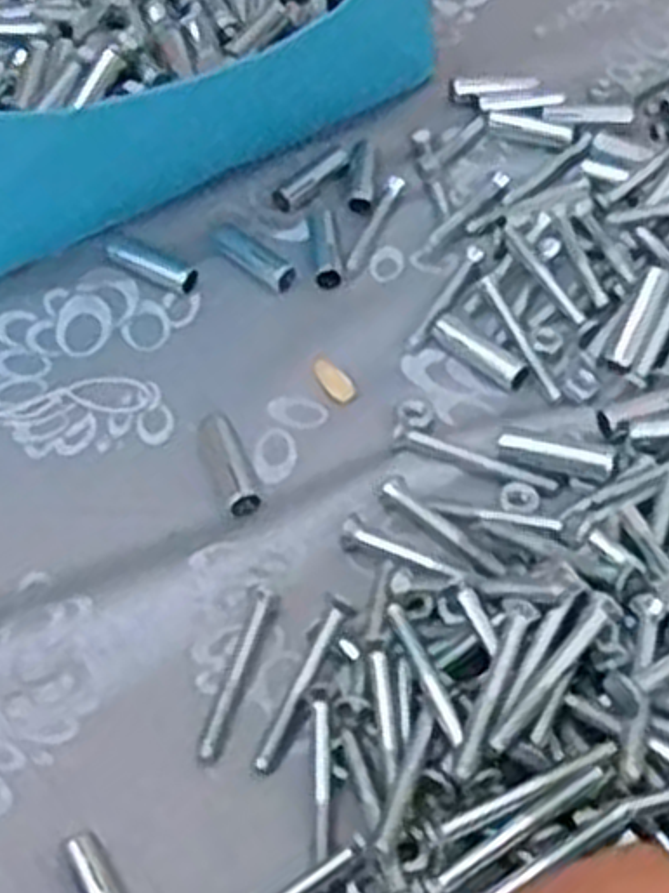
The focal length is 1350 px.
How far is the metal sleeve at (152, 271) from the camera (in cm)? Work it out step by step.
Edges: (105, 247), (197, 287)
Real span ≈ 4.0 cm
Span in the image = √((197 − 105)² + (287 − 247)²) = 100 px
Depth = focal length × real span ÷ span in the image = 1350 × 4.0 ÷ 100 = 54.0 cm
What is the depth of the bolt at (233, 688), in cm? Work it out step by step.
Edges: (271, 590), (201, 766)
Real span ≈ 5.7 cm
Span in the image = √((271 − 201)² + (766 − 590)²) = 189 px
Depth = focal length × real span ÷ span in the image = 1350 × 5.7 ÷ 189 = 40.7 cm
